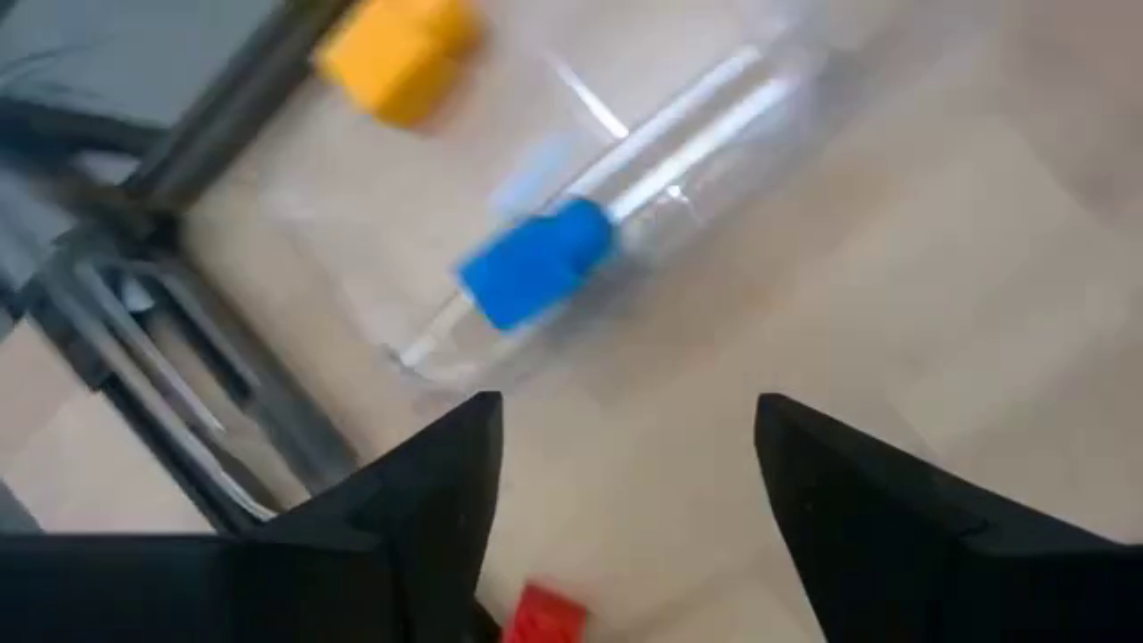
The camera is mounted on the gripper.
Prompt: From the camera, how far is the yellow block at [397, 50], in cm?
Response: 21.4 cm

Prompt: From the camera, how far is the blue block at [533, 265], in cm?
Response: 21.6 cm

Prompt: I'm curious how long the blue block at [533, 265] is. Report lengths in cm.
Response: 6.2 cm

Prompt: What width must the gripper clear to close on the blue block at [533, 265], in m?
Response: 0.034 m

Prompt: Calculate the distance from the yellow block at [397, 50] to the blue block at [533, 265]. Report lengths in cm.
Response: 9.4 cm

